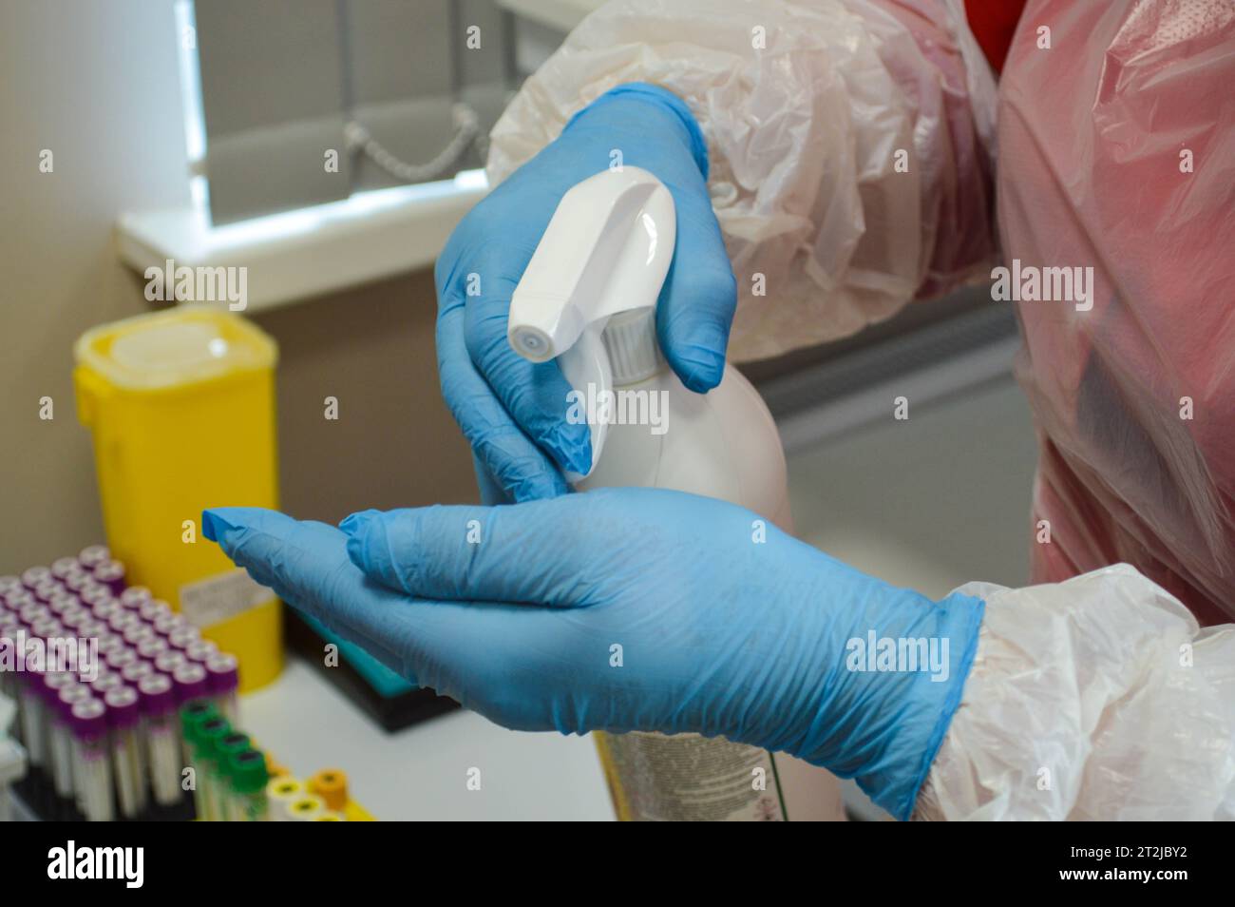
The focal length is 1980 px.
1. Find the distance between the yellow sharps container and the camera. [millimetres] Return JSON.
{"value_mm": 954}
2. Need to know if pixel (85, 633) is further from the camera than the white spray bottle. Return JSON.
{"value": true}
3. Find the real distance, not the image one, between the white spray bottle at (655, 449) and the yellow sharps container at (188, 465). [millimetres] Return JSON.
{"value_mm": 421}
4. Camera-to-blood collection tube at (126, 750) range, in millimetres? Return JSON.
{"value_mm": 891}
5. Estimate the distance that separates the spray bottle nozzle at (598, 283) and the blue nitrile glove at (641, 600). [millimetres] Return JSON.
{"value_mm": 93}
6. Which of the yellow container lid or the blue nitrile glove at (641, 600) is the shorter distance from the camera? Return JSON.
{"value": "blue nitrile glove"}
